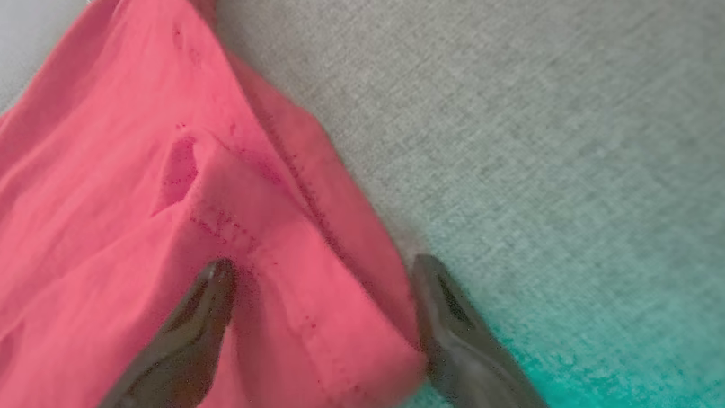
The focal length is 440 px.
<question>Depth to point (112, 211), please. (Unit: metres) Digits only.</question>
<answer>0.139</answer>
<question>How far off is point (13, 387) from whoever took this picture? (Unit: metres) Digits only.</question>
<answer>0.120</answer>
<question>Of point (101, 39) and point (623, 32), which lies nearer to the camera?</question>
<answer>point (623, 32)</answer>
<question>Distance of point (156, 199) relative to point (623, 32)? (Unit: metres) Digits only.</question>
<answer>0.125</answer>
